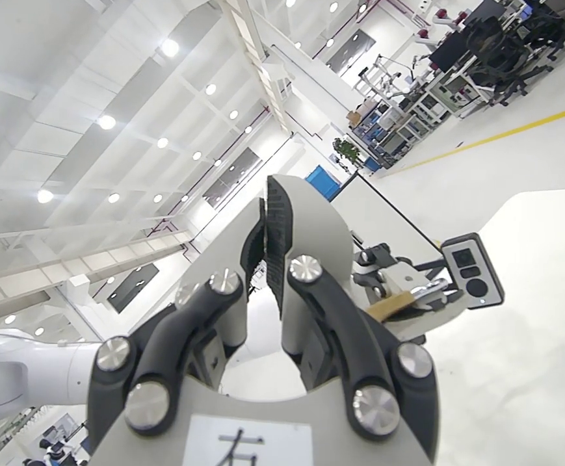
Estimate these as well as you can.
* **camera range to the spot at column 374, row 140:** 20 ft
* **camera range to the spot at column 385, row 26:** 20 ft
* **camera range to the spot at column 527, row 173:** 8 ft
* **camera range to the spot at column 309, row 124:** 21 ft
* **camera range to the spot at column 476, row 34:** 13 ft
